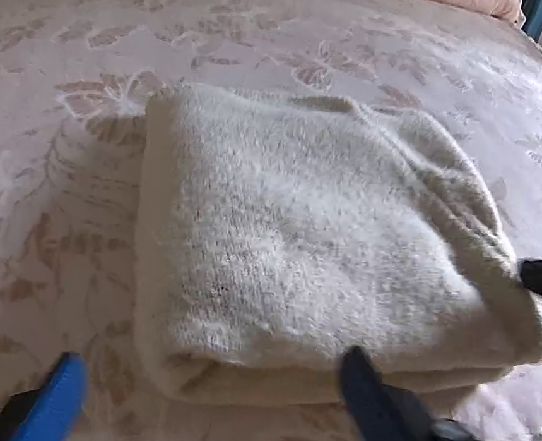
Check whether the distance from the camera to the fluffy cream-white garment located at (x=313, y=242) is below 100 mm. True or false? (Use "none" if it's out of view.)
False.
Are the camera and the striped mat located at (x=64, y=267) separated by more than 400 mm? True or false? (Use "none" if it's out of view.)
none
